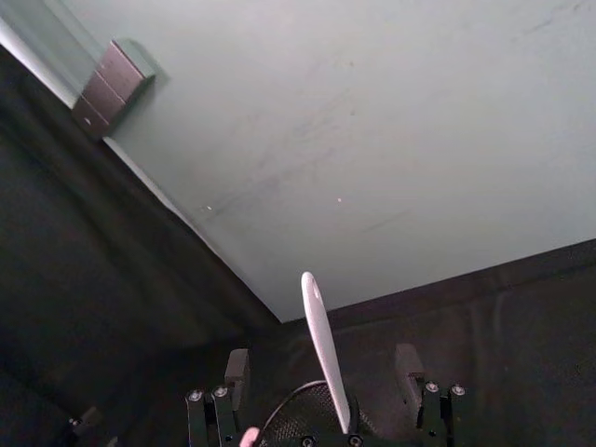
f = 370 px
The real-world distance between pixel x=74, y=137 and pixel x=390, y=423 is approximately 92.6 centimeters.
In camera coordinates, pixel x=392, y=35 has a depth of 57.9 centimeters.
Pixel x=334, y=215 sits 82.2 centimeters from the camera.
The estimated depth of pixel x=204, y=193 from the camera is 92.7 centimeters.
